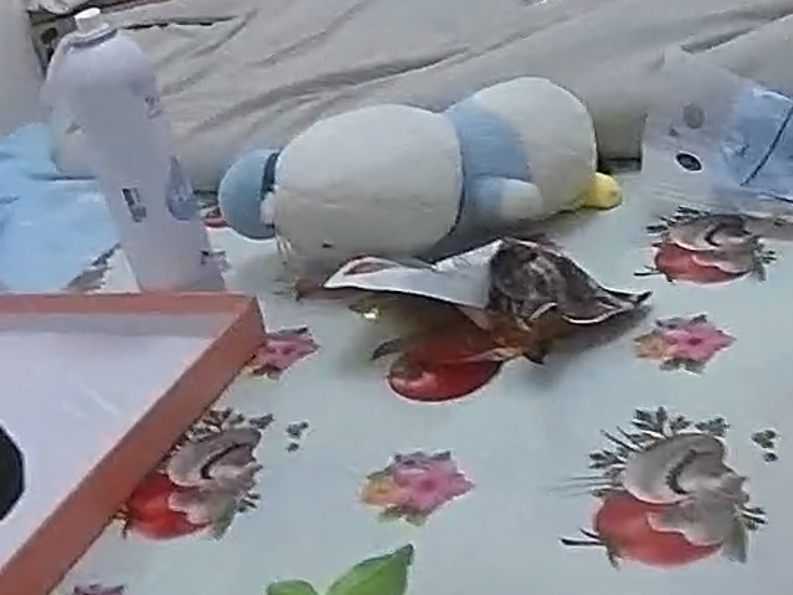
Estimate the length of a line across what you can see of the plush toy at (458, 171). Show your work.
Actual size ~ 26.5 cm
Edges: (222, 212), (595, 148)
Size in pixels = sqrt((595 - 222)**2 + (212 - 148)**2) = 378 px
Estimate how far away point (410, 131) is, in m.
0.709
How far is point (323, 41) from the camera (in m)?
1.133
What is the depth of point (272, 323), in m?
0.731
